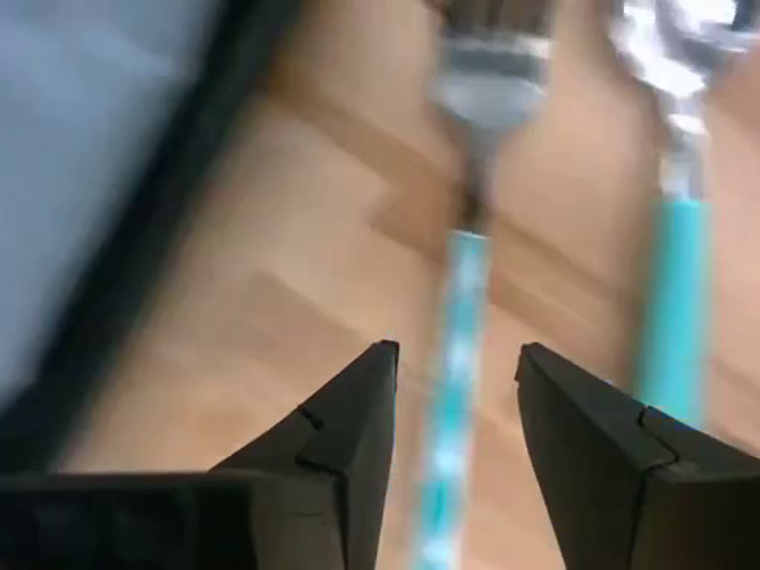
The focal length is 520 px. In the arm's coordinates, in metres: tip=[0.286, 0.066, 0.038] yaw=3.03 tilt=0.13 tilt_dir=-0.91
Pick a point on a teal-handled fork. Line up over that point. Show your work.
Teal-handled fork: pixel (459, 301)
Spot straight below the gripper: (470, 295)
Error right in the picture ≈ -0.004 m
Error up in the picture ≈ -0.001 m
Picture right, in the arm's axes = (cos(yaw), sin(yaw)) = (cos(3.03), sin(3.03)) = (-0.994, 0.111)
Picture up, in the arm's axes = (-sin(yaw), cos(yaw)) = (-0.111, -0.994)
Move = error right · picture right + error up · picture up = -0.004 · (-0.994, 0.111) + (-0.001) · (-0.111, -0.994) = (0.004, 0.001) m
Target = tip + move = (0.286, 0.066) + (0.004, 0.001) = (0.290, 0.067) m
Length of the move = √(0.004² + 0.001²) = 0.004 m
Already lined up (within 0.02 m)? 0.004 < 0.02, so yes
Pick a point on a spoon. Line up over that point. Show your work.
Spoon: pixel (675, 159)
Spot straight below the gripper: (470, 295)
Error right in the picture ≈ 0.062 m
Error up in the picture ≈ 0.043 m
Picture right, in the arm's axes = (cos(yaw), sin(yaw)) = (cos(3.03), sin(3.03)) = (-0.994, 0.111)
Picture up, in the arm's axes = (-sin(yaw), cos(yaw)) = (-0.111, -0.994)
Move = error right · picture right + error up · picture up = 0.062 · (-0.994, 0.111) + 0.043 · (-0.111, -0.994) = (-0.066, -0.036) m
Target = tip + move = (0.286, 0.066) + (-0.066, -0.036) = (0.220, 0.030) m
Length of the move = √((-0.066)² + (-0.036)²) = 0.075 m
Already lined up (within 0.02 m)? 0.075 ≥ 0.02, so no
